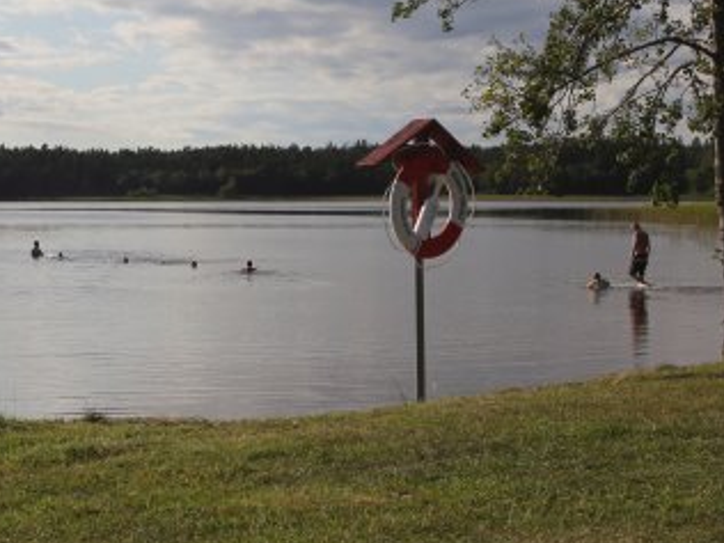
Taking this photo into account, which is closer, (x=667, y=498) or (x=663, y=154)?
(x=667, y=498)

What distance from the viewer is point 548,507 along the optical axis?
261 inches

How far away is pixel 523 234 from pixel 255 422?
52464 mm

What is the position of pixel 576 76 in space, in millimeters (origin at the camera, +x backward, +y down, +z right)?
(-15387, -2132, 2328)

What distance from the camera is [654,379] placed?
11694mm

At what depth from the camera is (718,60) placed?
15.7 metres

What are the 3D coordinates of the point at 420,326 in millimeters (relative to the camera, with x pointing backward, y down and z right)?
(-13726, 553, 570)

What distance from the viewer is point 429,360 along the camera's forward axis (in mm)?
18306

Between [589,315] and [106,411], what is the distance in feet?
42.1

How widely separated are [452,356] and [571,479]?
1133 cm

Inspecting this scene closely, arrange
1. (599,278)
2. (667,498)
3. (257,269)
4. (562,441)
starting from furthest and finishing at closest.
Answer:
(257,269)
(599,278)
(562,441)
(667,498)

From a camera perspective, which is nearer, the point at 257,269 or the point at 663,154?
the point at 663,154

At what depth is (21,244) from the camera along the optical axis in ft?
167

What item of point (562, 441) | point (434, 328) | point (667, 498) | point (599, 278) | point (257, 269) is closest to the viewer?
point (667, 498)

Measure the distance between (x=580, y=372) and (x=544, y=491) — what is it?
10116mm

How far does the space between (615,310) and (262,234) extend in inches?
1514

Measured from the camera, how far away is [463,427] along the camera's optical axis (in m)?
9.11

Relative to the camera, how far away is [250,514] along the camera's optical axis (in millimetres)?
6434

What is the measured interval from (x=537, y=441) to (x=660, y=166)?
8646 millimetres

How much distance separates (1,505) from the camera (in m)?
6.62

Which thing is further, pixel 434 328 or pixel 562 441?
pixel 434 328

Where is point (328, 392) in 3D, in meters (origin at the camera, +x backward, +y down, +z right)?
(-15.17, 1.35, -0.38)

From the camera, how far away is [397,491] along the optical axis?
706cm
